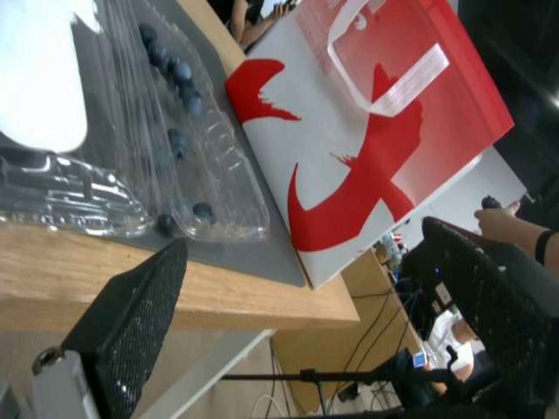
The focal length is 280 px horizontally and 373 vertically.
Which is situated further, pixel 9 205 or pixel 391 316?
pixel 391 316

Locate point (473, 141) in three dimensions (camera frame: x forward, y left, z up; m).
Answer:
(0.339, -0.236, 0.064)

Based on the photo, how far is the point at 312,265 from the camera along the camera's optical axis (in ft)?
1.32

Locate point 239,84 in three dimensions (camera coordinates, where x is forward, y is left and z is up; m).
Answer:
(0.461, 0.065, 0.157)

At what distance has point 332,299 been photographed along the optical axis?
0.47 m

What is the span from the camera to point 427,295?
1.63 metres

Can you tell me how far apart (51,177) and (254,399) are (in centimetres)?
163.5

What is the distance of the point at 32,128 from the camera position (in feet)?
0.38

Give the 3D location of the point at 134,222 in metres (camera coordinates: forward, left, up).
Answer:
(0.162, 0.084, -0.005)

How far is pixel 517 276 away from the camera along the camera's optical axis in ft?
0.25

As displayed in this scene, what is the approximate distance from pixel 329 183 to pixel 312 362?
61.19 inches

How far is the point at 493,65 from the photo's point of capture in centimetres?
433.4

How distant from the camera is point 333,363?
1.73 meters

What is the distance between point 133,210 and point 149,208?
0.01 m

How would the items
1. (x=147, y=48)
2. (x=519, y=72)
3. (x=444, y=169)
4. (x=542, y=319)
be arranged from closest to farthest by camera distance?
(x=542, y=319)
(x=147, y=48)
(x=444, y=169)
(x=519, y=72)

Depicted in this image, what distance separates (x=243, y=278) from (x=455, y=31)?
1.074ft

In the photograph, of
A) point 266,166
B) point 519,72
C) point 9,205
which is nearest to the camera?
point 9,205

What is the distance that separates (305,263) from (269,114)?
0.18m

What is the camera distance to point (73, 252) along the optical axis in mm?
127

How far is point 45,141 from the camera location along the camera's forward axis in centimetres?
11.9

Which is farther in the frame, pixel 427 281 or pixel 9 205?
pixel 427 281

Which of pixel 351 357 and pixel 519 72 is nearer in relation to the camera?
pixel 351 357

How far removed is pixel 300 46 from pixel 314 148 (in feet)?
0.40
